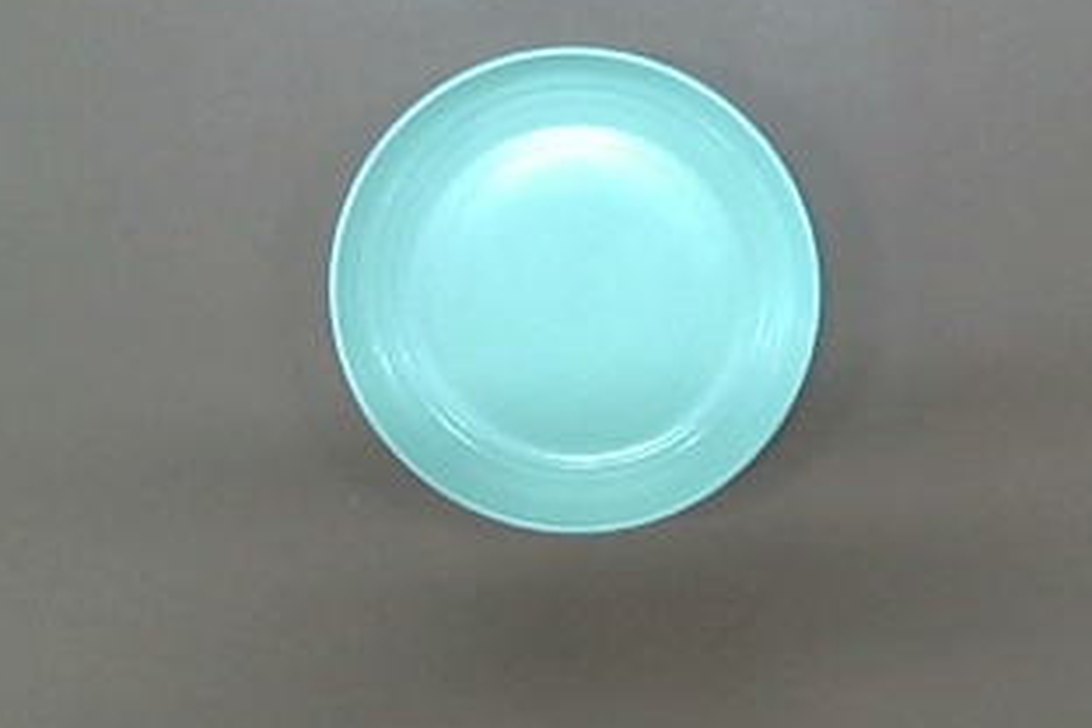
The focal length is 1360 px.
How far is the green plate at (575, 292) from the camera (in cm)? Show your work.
Actual size: about 19.8 cm
Edges: (330, 292), (820, 292)
Size in the image = 820 - 330 = 490 px
Depth = focal length * actual size / size in the image = 1360 * 19.8 / 490 = 55.0 cm
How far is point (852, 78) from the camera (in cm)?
56.4
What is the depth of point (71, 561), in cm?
58.9
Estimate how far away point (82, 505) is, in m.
0.586
